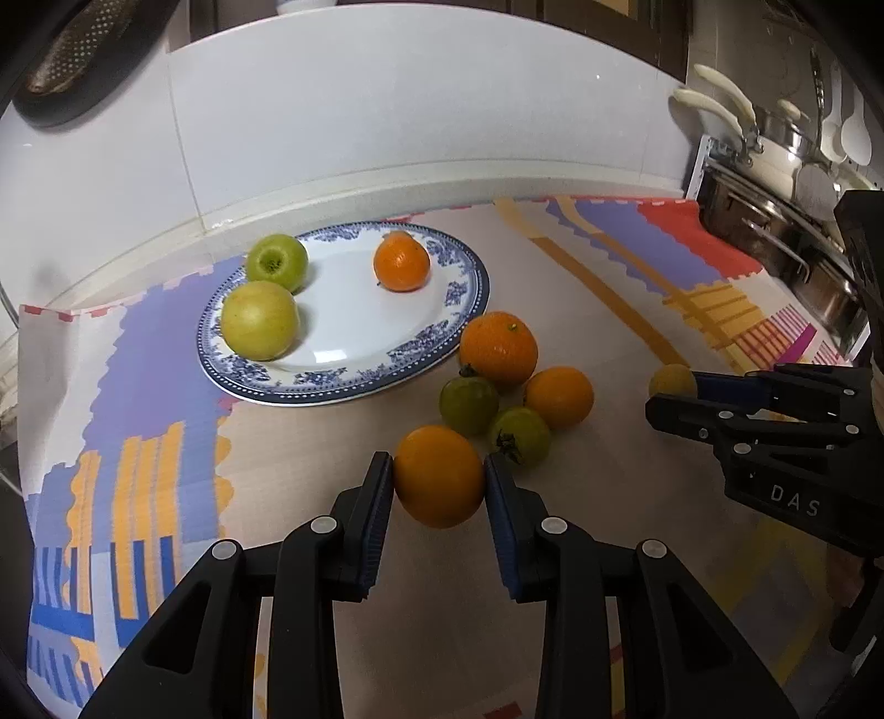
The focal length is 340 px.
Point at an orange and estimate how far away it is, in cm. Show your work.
Pixel: (402, 261)
Edges: (386, 289), (417, 241)
Apparent size = √((417 - 386)² + (289 - 241)²) = 57 px
Real size ≈ 4.0 cm
Depth = focal length · real size / apparent size = 340 · 4.0 / 57 = 23.9 cm
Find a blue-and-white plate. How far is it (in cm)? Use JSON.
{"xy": [464, 260], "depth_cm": 25.2}
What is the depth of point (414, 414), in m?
0.17
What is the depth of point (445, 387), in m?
0.16
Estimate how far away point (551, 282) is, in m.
0.26
